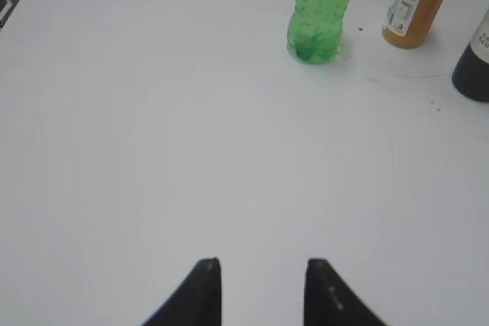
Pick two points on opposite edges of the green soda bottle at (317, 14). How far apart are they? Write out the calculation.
Physical size: about 4.8 cm
Edges: (294, 11), (342, 19)
Apparent size = sqrt((342 - 294)^2 + (19 - 11)^2) = 49 px
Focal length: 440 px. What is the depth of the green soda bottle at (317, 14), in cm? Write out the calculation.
Depth = focal length * physical size / apparent size = 440 * 4.8 / 49 = 43.1 cm
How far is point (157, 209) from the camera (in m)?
0.346
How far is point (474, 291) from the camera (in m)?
0.323
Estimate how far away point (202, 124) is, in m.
0.410
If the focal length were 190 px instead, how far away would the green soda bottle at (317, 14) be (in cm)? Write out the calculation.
Depth = focal length * physical size / apparent size = 190 * 4.8 / 49 = 18.6 cm
